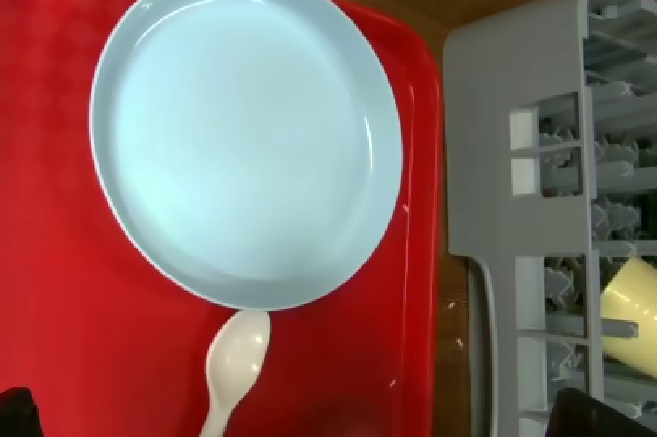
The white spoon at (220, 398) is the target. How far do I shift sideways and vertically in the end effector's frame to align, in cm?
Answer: The gripper should go 4.0 centimeters left and 12.7 centimeters down.
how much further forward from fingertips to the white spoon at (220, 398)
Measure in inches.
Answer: Estimated 5.3 inches.
